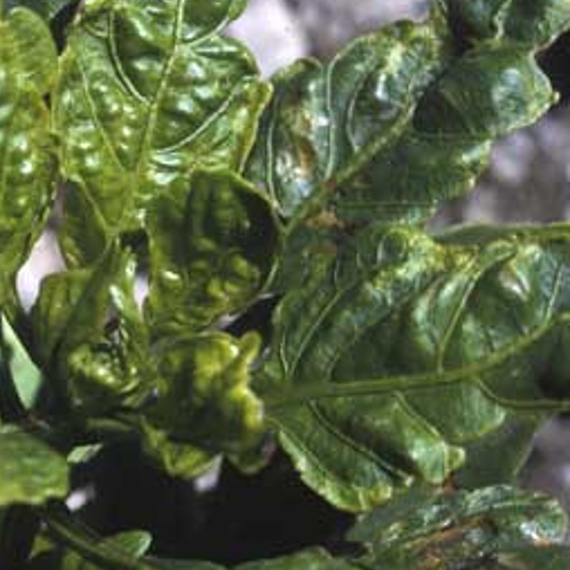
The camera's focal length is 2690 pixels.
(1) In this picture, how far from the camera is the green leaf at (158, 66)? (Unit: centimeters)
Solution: The green leaf at (158, 66) sits about 58.1 centimeters away.
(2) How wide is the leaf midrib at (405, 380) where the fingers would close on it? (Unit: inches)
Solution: About 0.1 inches across.
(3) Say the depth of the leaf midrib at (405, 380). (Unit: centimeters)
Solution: The leaf midrib at (405, 380) sits about 55.5 centimeters away.
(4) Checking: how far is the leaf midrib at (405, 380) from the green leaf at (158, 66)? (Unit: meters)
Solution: It's about 0.087 meters.
